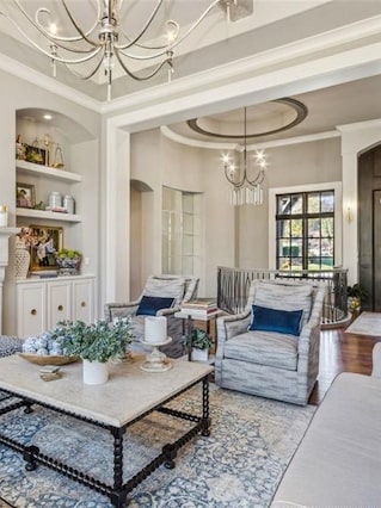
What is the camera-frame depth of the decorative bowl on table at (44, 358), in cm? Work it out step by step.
Edge pixels: (19, 356), (78, 360)
True size across the line of sight ≈ 38.0 cm
Size in the image = sqrt((78 - 19)^2 + (360 - 356)^2) = 59 px
Focal length ≈ 380 px
Distance from the camera = focal length * true size / size in the image = 380 * 38.0 / 59 = 244.7 cm
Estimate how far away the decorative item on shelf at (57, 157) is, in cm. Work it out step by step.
Edge pixels: (58, 143), (58, 168)
True size across the line of sight ≈ 37.4 cm
Size in the image = 168 - 143 = 25 px
Distance from the camera = focal length * true size / size in the image = 380 * 37.4 / 25 = 568.5 cm
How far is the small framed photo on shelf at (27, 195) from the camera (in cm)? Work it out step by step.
Edge pixels: (25, 183), (25, 208)
True size across the line of sight ≈ 33.4 cm
Size in the image = 208 - 183 = 25 px
Distance from the camera = focal length * true size / size in the image = 380 * 33.4 / 25 = 507.7 cm
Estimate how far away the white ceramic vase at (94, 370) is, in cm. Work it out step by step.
Edge pixels: (82, 372), (109, 372)
True size across the line of sight ≈ 15.5 cm
Size in the image = 109 - 82 = 27 px
Distance from the camera = focal length * true size / size in the image = 380 * 15.5 / 27 = 218.1 cm
